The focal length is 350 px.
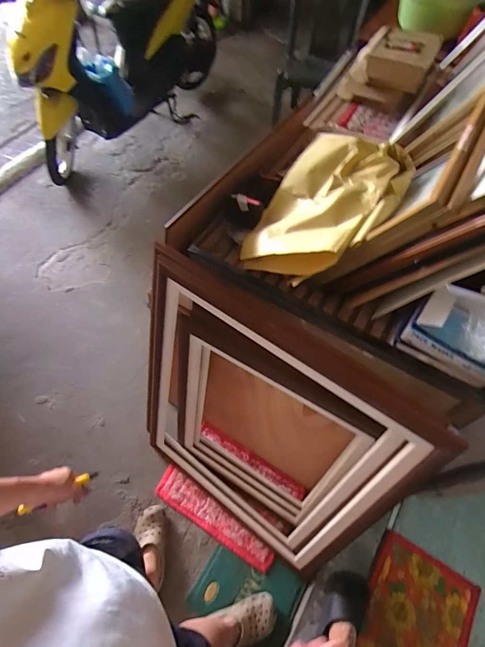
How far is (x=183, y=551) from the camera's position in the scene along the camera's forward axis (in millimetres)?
1233

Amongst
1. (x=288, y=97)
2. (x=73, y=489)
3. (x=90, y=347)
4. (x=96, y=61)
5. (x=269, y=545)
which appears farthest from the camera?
(x=288, y=97)

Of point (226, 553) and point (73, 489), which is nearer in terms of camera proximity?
point (73, 489)

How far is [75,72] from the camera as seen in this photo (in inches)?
81.24

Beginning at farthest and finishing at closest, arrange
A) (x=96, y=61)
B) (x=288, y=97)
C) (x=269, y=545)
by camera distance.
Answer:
1. (x=288, y=97)
2. (x=96, y=61)
3. (x=269, y=545)

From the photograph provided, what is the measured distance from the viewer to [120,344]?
1.635m

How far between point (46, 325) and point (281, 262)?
139.9cm

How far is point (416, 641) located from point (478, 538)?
1.393 feet

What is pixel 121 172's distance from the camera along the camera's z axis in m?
2.312

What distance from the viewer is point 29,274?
1.831m

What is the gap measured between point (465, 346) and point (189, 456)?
1.025 m

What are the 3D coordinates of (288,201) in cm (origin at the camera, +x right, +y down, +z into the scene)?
(11.9, -31.8, 92.0)

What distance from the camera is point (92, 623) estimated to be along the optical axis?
0.350m

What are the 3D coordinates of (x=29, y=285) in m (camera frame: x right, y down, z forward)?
(-1.099, -0.197, 1.824)

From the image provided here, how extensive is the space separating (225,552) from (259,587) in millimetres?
151

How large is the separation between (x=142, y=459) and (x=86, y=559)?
93.6 centimetres

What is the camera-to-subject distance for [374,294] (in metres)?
0.757

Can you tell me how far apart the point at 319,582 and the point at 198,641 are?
0.671m

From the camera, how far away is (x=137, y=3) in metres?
1.818

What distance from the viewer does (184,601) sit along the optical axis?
3.755 ft

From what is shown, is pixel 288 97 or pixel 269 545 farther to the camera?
pixel 288 97

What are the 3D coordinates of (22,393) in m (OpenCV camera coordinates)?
(-0.973, 0.311, 1.563)

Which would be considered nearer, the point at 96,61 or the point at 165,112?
the point at 96,61
